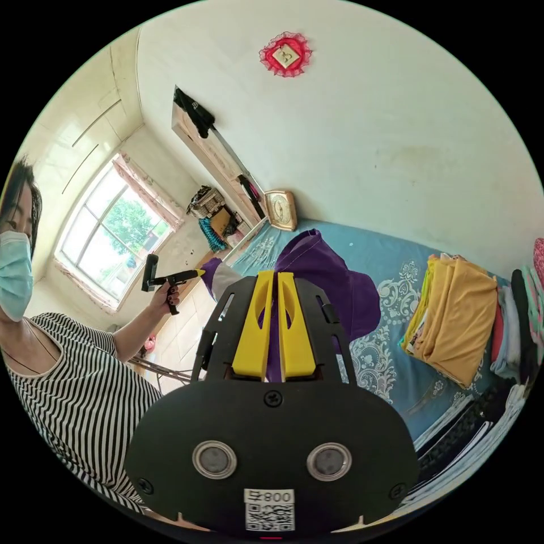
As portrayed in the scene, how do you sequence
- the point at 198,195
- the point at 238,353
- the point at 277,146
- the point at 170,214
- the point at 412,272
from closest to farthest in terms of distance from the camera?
the point at 238,353 < the point at 412,272 < the point at 277,146 < the point at 198,195 < the point at 170,214

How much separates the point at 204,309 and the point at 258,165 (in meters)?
1.971

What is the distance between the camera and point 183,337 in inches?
83.24

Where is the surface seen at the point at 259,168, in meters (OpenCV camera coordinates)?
(-0.089, -0.827, 1.061)

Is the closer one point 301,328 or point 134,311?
point 301,328

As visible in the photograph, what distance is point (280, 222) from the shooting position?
1297 mm

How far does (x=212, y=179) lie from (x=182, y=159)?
3.119ft

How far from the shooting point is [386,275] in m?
0.600

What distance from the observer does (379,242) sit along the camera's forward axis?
0.708m

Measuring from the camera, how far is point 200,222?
254.9cm

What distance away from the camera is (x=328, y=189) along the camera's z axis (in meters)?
0.789

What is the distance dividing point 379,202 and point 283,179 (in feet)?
2.181

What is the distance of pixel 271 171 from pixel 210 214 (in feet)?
4.698

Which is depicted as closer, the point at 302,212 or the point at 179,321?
the point at 302,212

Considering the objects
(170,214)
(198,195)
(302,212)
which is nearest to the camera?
(302,212)

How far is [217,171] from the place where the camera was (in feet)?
5.768

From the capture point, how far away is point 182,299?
285.0cm

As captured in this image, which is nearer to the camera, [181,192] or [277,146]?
[277,146]

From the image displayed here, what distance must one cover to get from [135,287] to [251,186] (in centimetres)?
299.7

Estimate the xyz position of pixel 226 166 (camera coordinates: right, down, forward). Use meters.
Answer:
(-0.473, -1.167, 1.419)

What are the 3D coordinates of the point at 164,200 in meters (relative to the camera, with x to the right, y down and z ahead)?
(-1.889, -1.337, 2.271)

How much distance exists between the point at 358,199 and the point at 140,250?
3448 mm

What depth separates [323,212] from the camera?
3.229 feet
